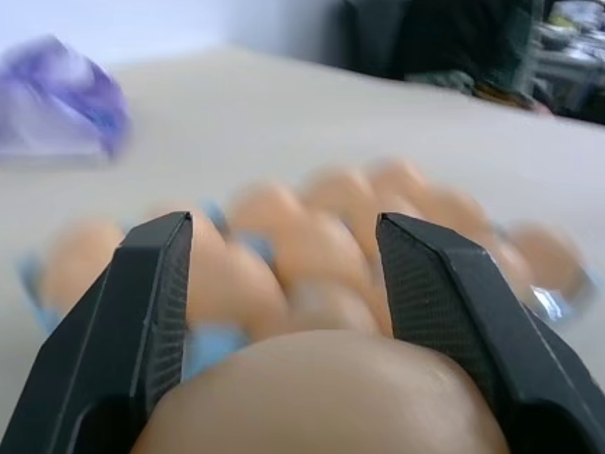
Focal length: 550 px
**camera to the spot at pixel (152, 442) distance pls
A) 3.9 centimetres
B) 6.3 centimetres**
B

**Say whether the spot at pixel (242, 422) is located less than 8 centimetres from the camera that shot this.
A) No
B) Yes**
B

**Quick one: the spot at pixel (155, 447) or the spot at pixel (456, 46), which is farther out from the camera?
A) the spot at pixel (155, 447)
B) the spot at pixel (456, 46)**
B

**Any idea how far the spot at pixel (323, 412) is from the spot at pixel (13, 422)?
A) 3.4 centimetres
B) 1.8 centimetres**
A

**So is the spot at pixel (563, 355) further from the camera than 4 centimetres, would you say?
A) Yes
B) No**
A

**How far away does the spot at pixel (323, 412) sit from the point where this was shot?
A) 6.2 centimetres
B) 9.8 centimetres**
A

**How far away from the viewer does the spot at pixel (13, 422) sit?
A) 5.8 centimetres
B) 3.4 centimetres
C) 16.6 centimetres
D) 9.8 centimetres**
A

